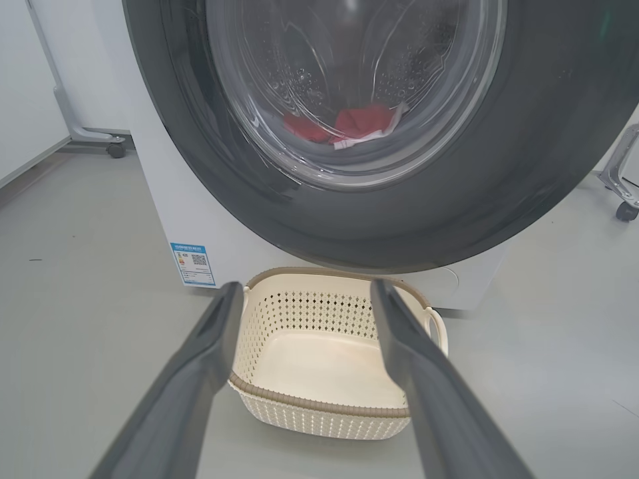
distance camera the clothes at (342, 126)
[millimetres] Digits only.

475

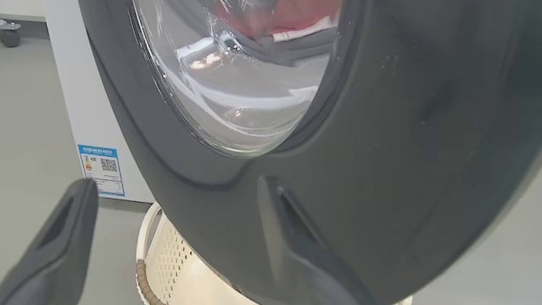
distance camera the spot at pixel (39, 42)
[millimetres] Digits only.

1119

